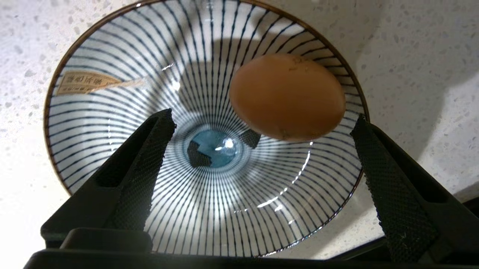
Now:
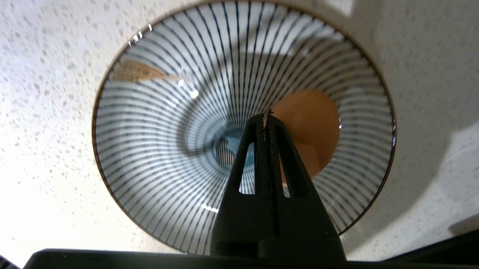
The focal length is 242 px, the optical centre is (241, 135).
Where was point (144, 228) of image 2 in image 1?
hidden
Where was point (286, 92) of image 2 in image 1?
hidden
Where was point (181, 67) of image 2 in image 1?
[136, 71]
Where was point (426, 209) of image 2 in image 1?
hidden
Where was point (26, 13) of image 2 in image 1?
out of view
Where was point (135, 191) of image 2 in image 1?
hidden
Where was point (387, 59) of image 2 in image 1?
[373, 33]
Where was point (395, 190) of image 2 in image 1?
hidden
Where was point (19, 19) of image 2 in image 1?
out of view
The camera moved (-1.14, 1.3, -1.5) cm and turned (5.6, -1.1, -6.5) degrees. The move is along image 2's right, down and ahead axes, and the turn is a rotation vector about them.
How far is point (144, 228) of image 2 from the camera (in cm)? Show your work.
Match in image 1: hidden, so can't triangulate
Estimated depth ≈ 17.5 cm
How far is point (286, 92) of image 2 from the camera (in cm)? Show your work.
Match in image 1: hidden, so can't triangulate
Estimated depth ≈ 15.3 cm
